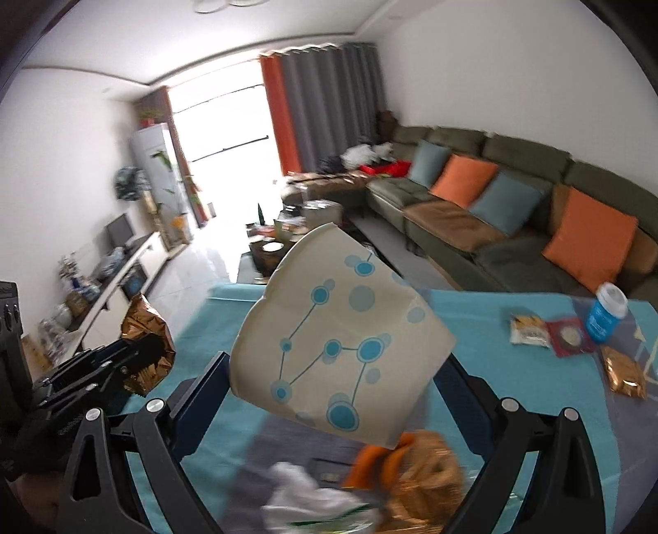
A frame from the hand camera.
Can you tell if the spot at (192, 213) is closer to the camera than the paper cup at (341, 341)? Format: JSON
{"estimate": false}
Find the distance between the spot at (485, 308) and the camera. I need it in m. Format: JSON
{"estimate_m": 0.307}
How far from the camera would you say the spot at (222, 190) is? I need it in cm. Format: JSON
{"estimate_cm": 369.5}
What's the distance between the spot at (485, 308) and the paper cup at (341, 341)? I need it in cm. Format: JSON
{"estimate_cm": 30.6}
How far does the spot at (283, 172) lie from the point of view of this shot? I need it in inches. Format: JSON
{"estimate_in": 132.2}
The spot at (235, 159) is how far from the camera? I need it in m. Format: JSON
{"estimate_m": 3.492}
